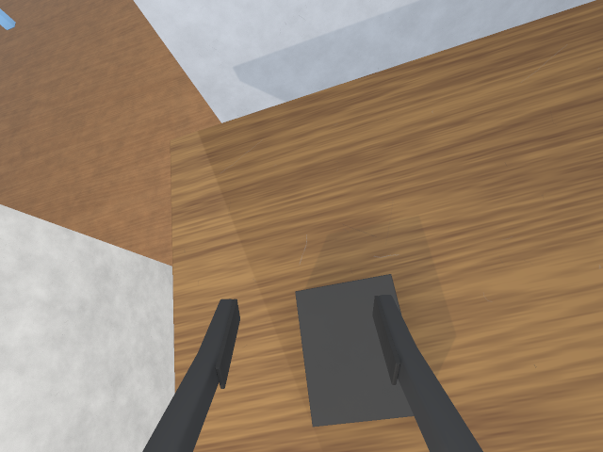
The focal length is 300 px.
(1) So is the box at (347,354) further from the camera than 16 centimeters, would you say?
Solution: yes
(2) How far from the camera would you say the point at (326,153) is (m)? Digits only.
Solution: 0.351
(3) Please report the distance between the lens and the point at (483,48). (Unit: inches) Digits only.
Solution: 13.8
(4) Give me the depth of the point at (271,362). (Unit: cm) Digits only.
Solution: 28.6
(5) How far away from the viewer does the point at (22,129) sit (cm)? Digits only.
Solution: 151.6
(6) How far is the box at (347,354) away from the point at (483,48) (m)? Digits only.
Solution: 0.369
